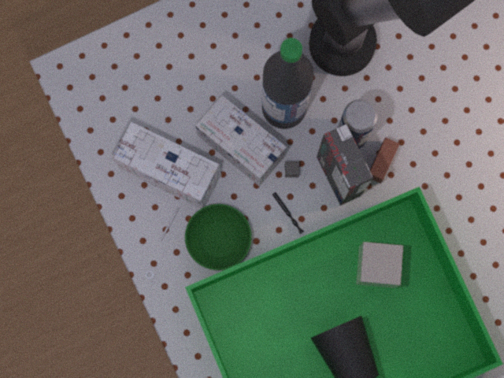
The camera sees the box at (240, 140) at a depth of 1.47 m.
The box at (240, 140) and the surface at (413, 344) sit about 0.43 m from each other.
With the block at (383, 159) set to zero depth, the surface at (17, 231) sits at 0.75 m.
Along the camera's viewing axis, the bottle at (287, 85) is 1.34 m out.
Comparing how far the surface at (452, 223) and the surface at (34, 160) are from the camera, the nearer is the surface at (452, 223).
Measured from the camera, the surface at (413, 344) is 1.48 m away.
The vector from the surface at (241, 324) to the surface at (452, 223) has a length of 0.38 m.
